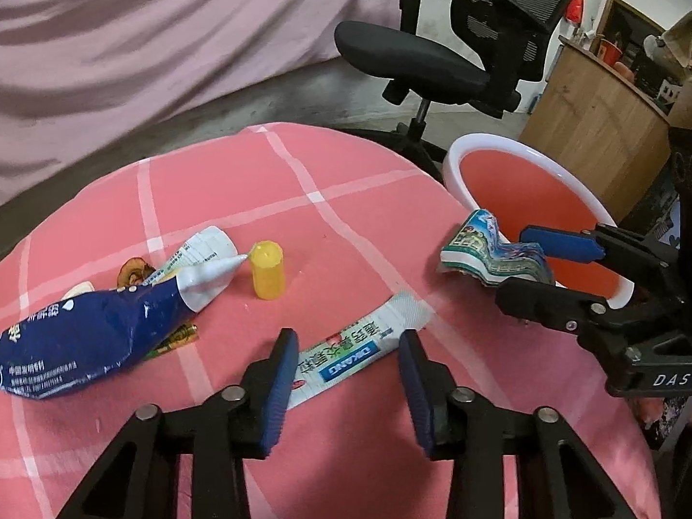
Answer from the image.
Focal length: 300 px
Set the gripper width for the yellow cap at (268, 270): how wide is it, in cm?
1.5 cm

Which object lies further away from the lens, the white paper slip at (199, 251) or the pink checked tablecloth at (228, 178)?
The pink checked tablecloth

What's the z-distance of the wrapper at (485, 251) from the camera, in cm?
14.4 cm

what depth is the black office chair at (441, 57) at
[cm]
50.8 cm

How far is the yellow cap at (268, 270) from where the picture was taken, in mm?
124 mm

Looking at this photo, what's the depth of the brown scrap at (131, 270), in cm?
12.6 cm

